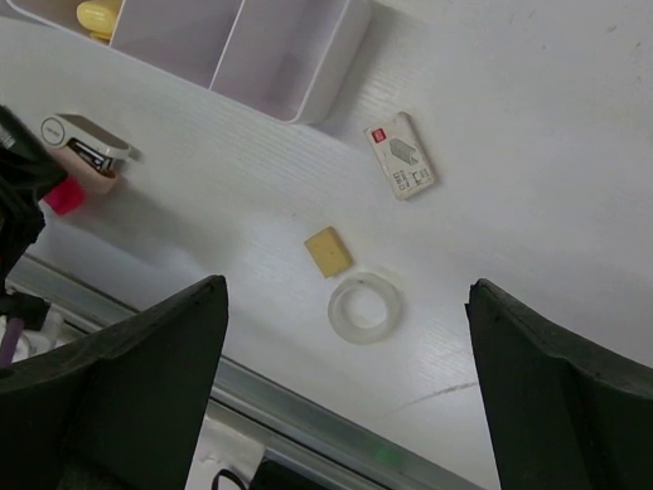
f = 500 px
Work out how far point (173, 204) is from the camera's viewpoint.
a) 0.590 metres
b) 0.406 metres
c) 0.280 metres
b
Please tell me the depth of point (10, 428) as seen from the camera.
a) 0.033 metres
b) 0.064 metres
b
between point (392, 379) and point (570, 103) which is further from camera
a) point (570, 103)
b) point (392, 379)
b
What's the straight distance from point (392, 97) over to point (173, 204)?
a) 0.129 metres
b) 0.439 metres
c) 0.194 metres
d) 0.292 metres
c
Is point (392, 97) at less than 0.2 metres from the camera?
a) Yes
b) No
b
Assess if point (598, 266) is at a larger distance from the camera than point (194, 130).
a) Yes
b) No
b
What is the direct line distance between point (392, 379) and point (598, 266)?
a) 0.089 metres
b) 0.045 metres
c) 0.176 metres
d) 0.023 metres
c
